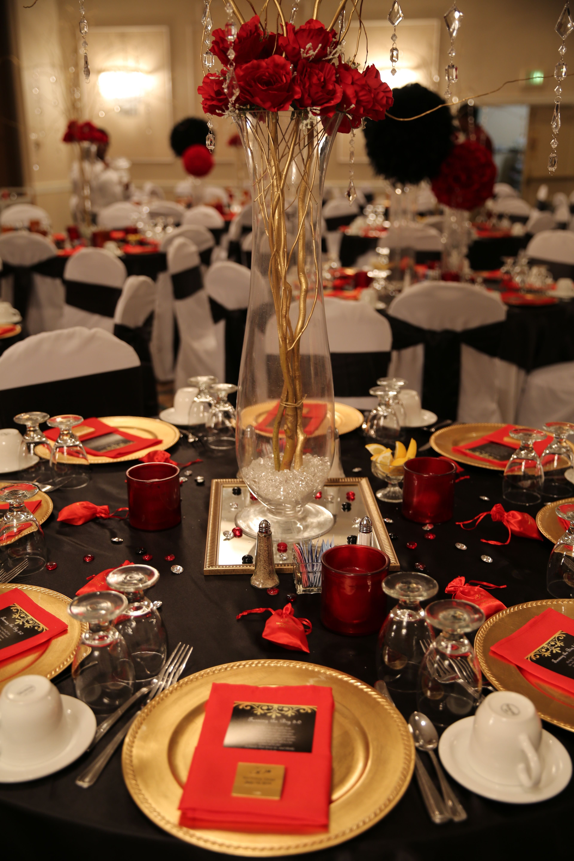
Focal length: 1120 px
What depth would a depth sensor at the camera report for the white chair cover at column 453, row 318, in metres? Roughly is fine. Digits only.
Answer: 3.4
What depth would a depth sensor at the camera report for the red cloth napkin at column 225, row 761, in metres? Roughly is fine. Digits only.
Answer: 1.3
What depth would a depth sensor at the camera report for the silver fork at column 160, row 686, in metres? Roughly is fine. Digits only.
Answer: 1.4
What depth would a depth sensor at the camera report for the stemmed glass at column 450, row 663, in metres? Roughly is fine. Digits only.
Answer: 1.3
What depth would a depth sensor at the camera report for the tall clear glass vase at column 287, row 328, in metres? Roughly is fine. Digits only.
Answer: 1.7
What depth would a depth sensor at the camera report for the spot at column 0, row 368, in metres? Roughly is fine. Digits only.
Answer: 2.5
